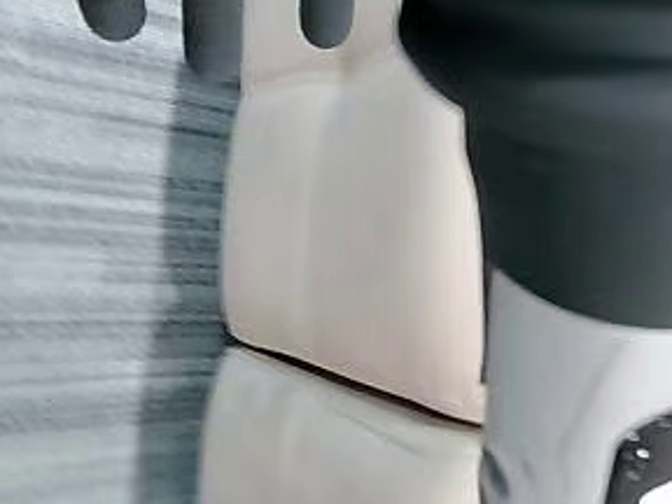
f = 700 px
Prompt: Which has the larger distance to the camera, the surface at (540, 481) or the surface at (22, 411)? Reply in plain English.
Response: The surface at (22, 411) lies farther out.

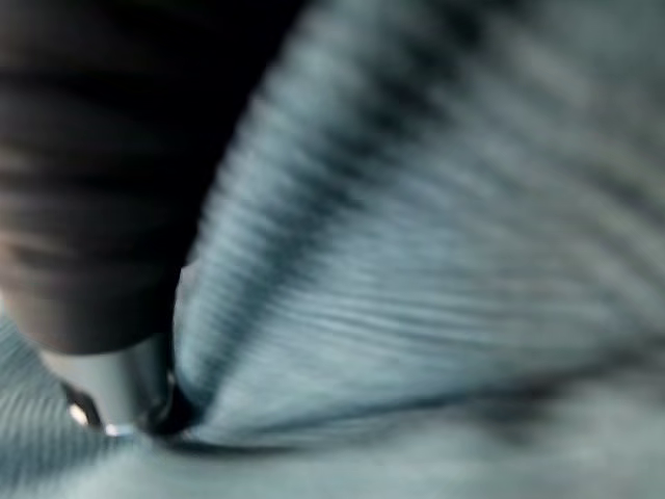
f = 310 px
Prompt: Which has the larger distance to the camera, the surface at (427, 278) or the surface at (484, 117)? Reply in plain English.
Response: The surface at (427, 278) lies farther out.

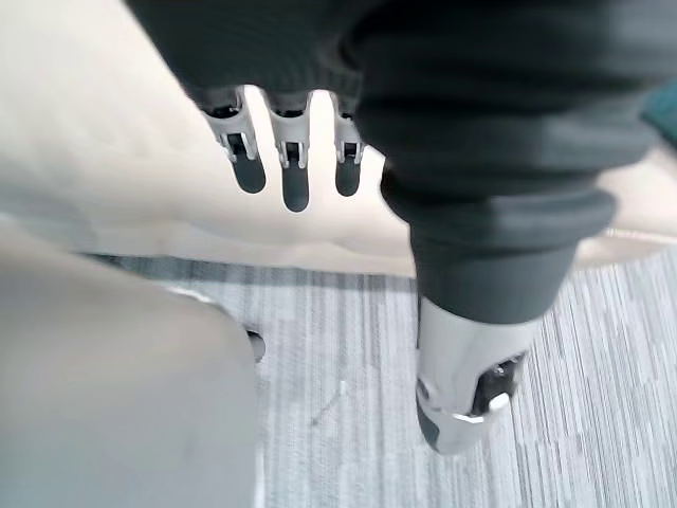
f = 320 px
Prompt: Which has the larger distance to the camera, the surface at (220, 275) or the surface at (184, 349)? Reply in plain English.
Response: The surface at (220, 275) lies farther out.

